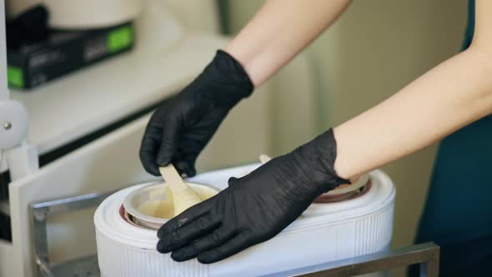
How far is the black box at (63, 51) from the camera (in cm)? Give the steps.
Edges: (7, 72), (133, 23)
Actual size ≈ 18.8 cm
Apparent size = √((133 - 7)² + (72 - 23)²) = 135 px
Focal length ≈ 1180 px
Depth = focal length × actual size / apparent size = 1180 × 18.8 / 135 = 164.3 cm
